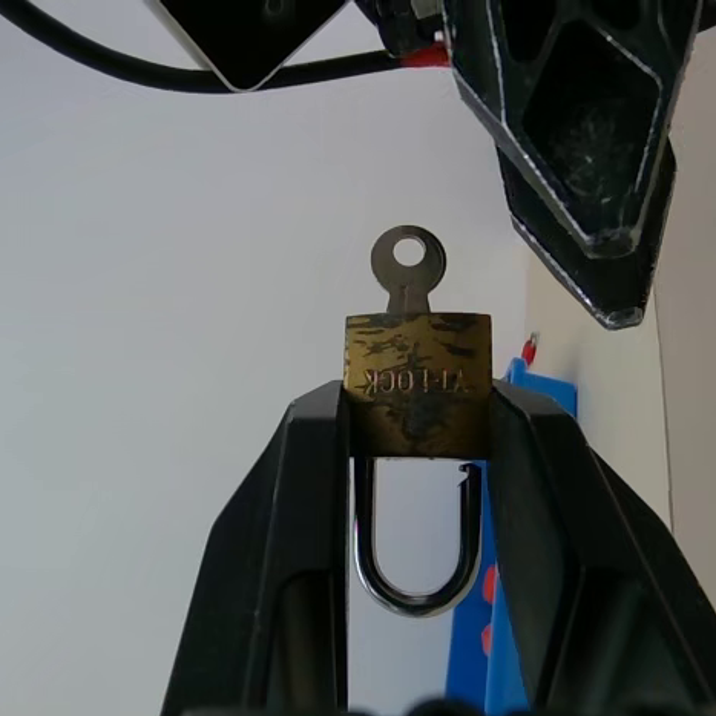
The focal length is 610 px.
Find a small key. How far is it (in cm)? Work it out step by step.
Pixel: (410, 269)
Edge pixels: (373, 270), (445, 270)
Apparent size = 445 - 373 = 72 px
Actual size: about 1.3 cm
Distance = focal length * actual size / apparent size = 610 * 1.3 / 72 = 11.0 cm
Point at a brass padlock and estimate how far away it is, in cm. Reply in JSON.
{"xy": [419, 385], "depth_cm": 9.4}
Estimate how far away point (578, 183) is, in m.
0.077
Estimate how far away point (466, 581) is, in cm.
9.8
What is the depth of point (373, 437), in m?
0.091
